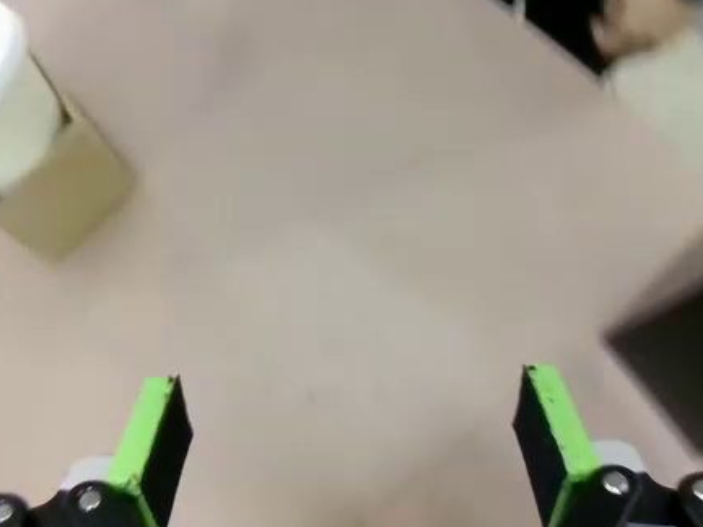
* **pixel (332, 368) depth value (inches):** 13.8
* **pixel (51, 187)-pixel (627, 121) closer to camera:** pixel (51, 187)
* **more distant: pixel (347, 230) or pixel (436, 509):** pixel (347, 230)
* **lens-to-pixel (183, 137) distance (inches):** 15.8
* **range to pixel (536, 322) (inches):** 13.9
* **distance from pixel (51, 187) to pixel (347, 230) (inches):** 7.4
